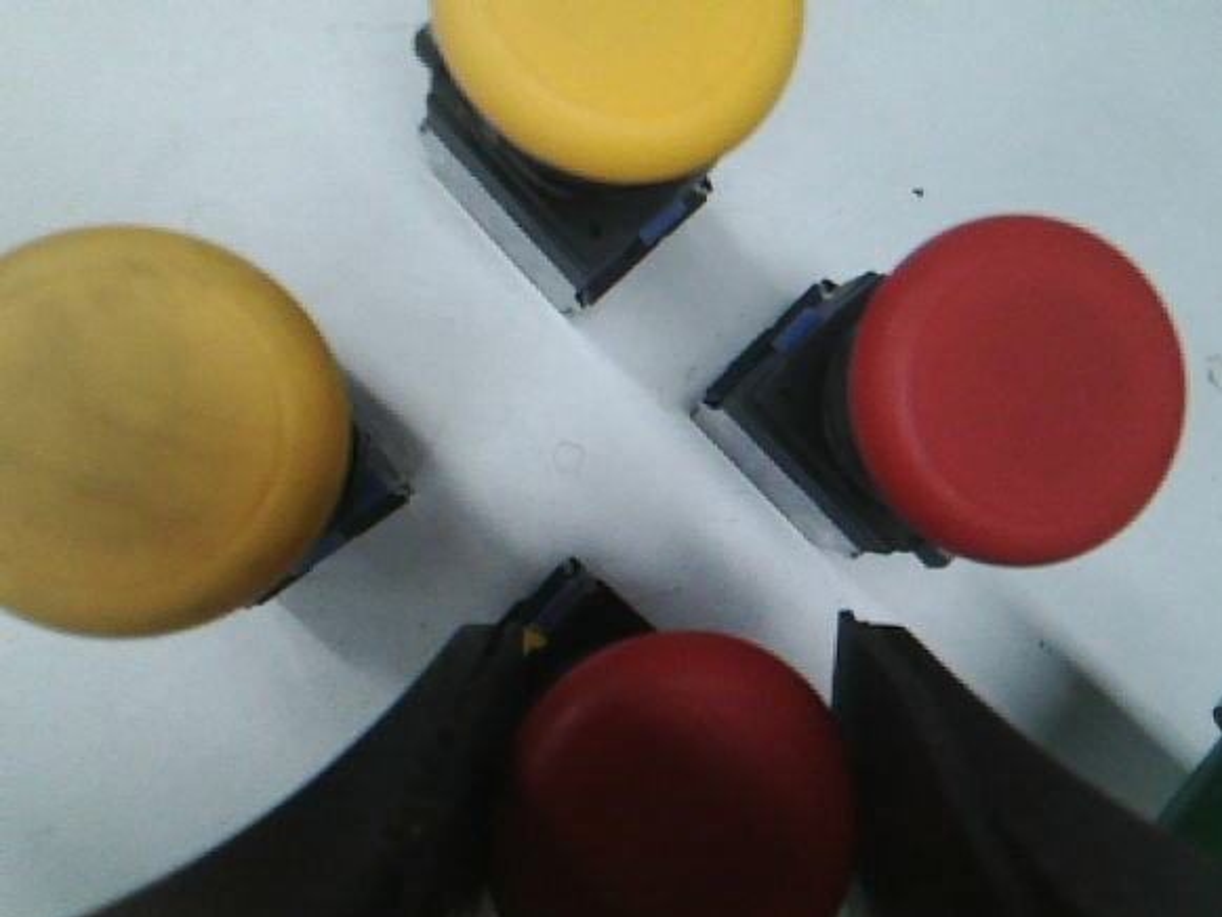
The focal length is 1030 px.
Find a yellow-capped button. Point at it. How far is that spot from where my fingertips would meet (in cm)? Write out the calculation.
Where the fingertips would meet: pixel (671, 756), depth: about 11.6 cm
Yellow-capped button: pixel (175, 411), depth: about 9.5 cm
Ahead = object depth - fingertip depth = 9.5 - 11.6 = -2.1 cm
Right of the fingertips: about -4.5 cm
Down from the fingertips: about -3.8 cm
Distance = sqrt(ahead^2 + right^2 + down^2) = sqrt((-2.1)^2 + (-4.5)^2 + (-3.8)^2) = 6.3 cm
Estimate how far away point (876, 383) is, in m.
0.110
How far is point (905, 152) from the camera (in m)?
0.191
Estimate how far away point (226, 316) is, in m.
0.096
